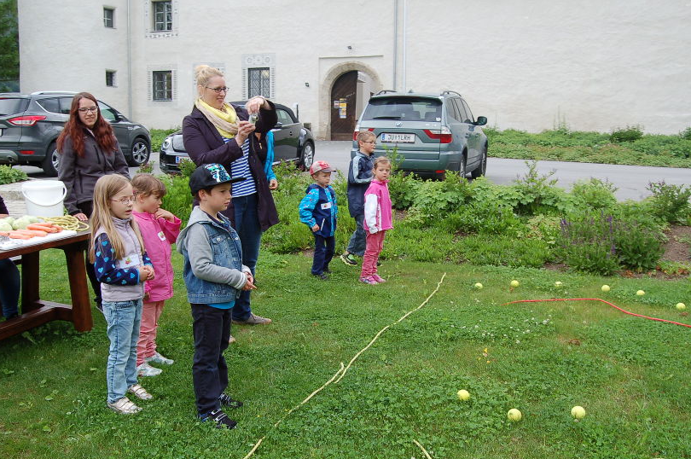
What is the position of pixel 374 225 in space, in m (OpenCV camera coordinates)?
(0.28, -0.04, 6.53)

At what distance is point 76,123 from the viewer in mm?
5115

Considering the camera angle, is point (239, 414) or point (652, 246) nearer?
point (239, 414)

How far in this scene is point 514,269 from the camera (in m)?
7.27

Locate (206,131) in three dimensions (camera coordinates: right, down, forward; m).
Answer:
(-0.96, -0.68, 4.66)

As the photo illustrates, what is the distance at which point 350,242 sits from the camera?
7667mm

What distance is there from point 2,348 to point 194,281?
7.12ft

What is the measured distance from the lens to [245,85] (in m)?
27.8

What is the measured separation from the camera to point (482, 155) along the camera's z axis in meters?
14.1

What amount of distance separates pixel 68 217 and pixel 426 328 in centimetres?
285

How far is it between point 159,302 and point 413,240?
4.34 meters

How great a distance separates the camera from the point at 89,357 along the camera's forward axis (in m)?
4.72

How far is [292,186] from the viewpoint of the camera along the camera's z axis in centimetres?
1030

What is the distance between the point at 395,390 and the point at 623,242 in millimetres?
4326

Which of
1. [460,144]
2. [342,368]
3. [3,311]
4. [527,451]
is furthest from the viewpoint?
[460,144]

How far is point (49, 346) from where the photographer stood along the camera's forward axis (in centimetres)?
495

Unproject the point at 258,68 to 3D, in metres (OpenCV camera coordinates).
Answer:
(-3.58, -6.65, 27.66)

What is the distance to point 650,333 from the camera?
16.9 feet

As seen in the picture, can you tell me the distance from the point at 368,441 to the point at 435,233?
5.24 meters

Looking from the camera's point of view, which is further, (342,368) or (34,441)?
(342,368)

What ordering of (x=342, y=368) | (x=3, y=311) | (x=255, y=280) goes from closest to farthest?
(x=342, y=368)
(x=3, y=311)
(x=255, y=280)

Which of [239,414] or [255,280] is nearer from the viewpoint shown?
[239,414]

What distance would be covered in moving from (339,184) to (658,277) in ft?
14.7
